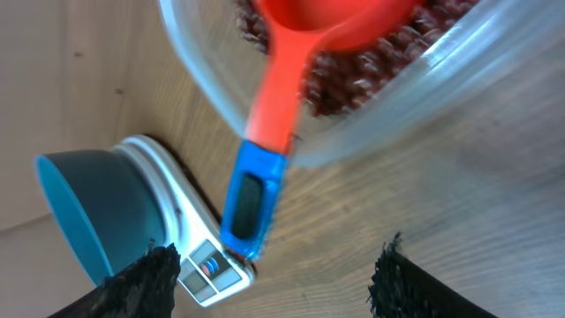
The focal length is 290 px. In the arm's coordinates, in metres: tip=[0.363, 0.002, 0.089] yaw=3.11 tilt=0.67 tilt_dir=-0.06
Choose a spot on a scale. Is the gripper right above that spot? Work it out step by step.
Scale: at (216, 275)
Where the gripper would land: (387, 164)
Offset right in the image ≈ -0.155 m
Offset up in the image ≈ -0.172 m
Image right, in the arm's axes = (cos(yaw), sin(yaw)) = (cos(3.11), sin(3.11)) = (-1.000, 0.032)
Image up, in the arm's axes = (-sin(yaw), cos(yaw)) = (-0.032, -1.000)
Move = offset right · image right + offset up · image up = -0.155 · (-1.000, 0.032) + (-0.172) · (-0.032, -1.000) = (0.161, 0.167) m
New position = tip + move = (0.363, 0.002) + (0.161, 0.167) = (0.524, 0.169) m
Distance to move = √(0.161² + 0.167²) = 0.232 m
Lined up (within 0.02 m)? 0.232 ≥ 0.02, so no
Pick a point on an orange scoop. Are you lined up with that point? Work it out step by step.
Orange scoop: at (312, 26)
Where the gripper would land: (387, 164)
Offset right in the image ≈ -0.018 m
Offset up in the image ≈ 0.072 m
Image right, in the arm's axes = (cos(yaw), sin(yaw)) = (cos(3.11), sin(3.11)) = (-1.000, 0.032)
Image up, in the arm's axes = (-sin(yaw), cos(yaw)) = (-0.032, -1.000)
Move = offset right · image right + offset up · image up = -0.018 · (-1.000, 0.032) + 0.072 · (-0.032, -1.000) = (0.016, -0.073) m
New position = tip + move = (0.363, 0.002) + (0.016, -0.073) = (0.379, -0.071) m
Distance to move = √(0.016² + (-0.073)²) = 0.075 m
Lined up (within 0.02 m)? 0.075 ≥ 0.02, so no
